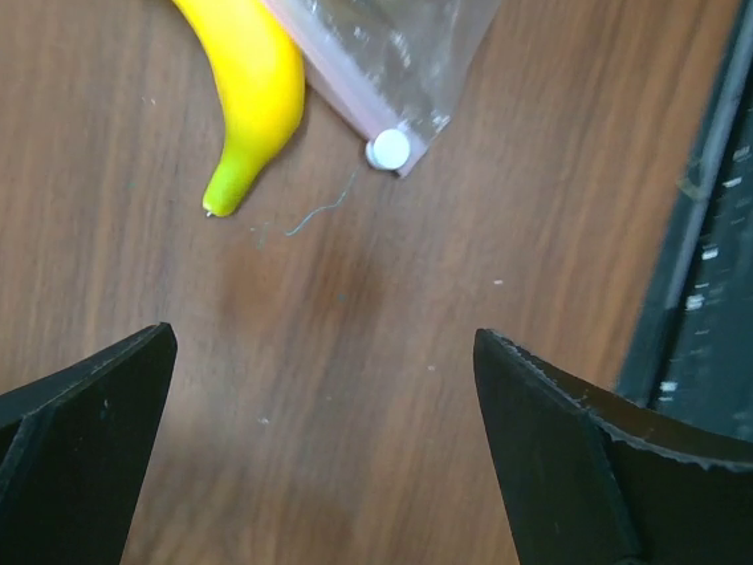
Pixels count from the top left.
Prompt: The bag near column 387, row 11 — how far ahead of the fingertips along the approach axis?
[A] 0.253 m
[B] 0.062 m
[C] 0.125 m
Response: C

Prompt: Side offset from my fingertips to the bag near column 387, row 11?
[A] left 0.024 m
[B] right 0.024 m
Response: B

